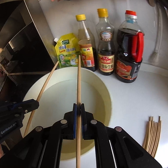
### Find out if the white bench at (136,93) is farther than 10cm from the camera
yes

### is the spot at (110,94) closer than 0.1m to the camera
no

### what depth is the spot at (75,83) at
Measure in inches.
~11.6in

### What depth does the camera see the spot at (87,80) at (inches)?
~10.9in

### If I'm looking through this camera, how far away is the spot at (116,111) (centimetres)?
~22.6cm

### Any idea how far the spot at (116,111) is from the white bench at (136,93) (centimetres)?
~10.7cm

